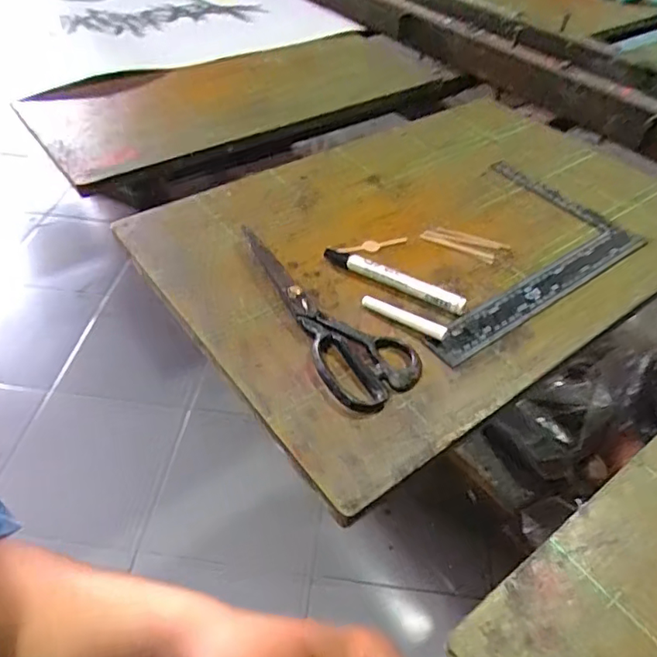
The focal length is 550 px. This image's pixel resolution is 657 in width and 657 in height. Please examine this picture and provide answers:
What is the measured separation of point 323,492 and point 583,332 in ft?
0.973

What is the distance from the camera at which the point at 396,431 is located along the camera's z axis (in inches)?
16.56

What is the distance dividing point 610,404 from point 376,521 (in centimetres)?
60.2

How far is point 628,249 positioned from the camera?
1.984 feet

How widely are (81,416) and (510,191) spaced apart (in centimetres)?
158.4

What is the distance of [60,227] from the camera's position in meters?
2.601

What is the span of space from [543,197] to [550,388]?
64.1cm

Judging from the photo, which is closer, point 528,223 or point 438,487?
point 528,223

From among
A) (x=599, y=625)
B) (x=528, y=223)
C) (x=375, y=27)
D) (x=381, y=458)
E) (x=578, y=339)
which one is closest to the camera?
(x=599, y=625)

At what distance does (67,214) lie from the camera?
2.531 metres

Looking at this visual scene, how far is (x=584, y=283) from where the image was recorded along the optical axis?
562mm

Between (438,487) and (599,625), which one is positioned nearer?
(599,625)

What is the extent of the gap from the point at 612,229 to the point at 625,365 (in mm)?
682

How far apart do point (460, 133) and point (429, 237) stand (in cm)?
27.1

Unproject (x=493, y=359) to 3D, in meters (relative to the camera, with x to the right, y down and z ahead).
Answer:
(0.144, 0.027, 0.479)

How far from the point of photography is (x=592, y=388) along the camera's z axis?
1.170 metres

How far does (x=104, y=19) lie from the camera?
3.705 feet

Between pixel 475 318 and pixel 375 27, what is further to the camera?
pixel 375 27

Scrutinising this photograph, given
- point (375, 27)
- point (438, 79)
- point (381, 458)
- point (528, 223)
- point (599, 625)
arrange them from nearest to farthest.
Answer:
point (599, 625) → point (381, 458) → point (528, 223) → point (438, 79) → point (375, 27)

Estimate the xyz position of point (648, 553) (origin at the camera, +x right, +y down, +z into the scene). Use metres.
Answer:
(0.214, 0.150, 0.366)

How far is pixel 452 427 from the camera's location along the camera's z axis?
0.429 m

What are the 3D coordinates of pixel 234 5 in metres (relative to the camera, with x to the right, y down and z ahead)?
(-0.200, -0.688, 1.169)

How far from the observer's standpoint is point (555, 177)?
0.717m
